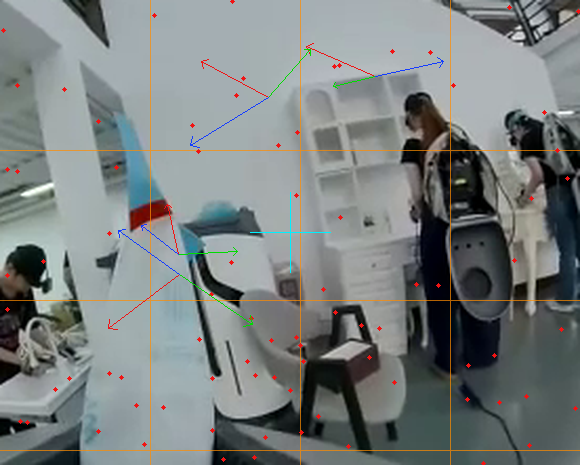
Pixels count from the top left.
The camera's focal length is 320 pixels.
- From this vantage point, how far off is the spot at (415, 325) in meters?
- 2.50 metres.
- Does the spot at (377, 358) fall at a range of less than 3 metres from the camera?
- Yep.
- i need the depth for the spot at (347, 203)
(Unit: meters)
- 2.60 metres.
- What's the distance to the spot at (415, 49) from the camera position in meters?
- 2.82 metres.
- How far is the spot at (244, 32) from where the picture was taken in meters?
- 2.61 metres.
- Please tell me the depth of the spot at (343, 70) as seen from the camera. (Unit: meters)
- 2.71 metres.
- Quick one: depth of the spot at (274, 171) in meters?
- 2.65 metres.
